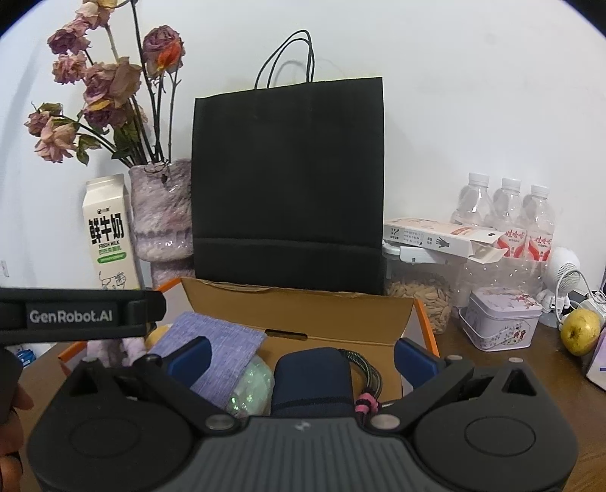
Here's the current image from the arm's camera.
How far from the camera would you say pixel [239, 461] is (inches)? Approximately 1.7 inches.
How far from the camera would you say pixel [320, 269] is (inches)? Approximately 13.5 inches.
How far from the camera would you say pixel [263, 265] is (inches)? Approximately 14.1 inches.
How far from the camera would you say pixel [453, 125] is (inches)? Approximately 13.6 inches.
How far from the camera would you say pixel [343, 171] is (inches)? Approximately 11.7 inches.
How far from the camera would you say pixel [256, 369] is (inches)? Approximately 9.0 inches.
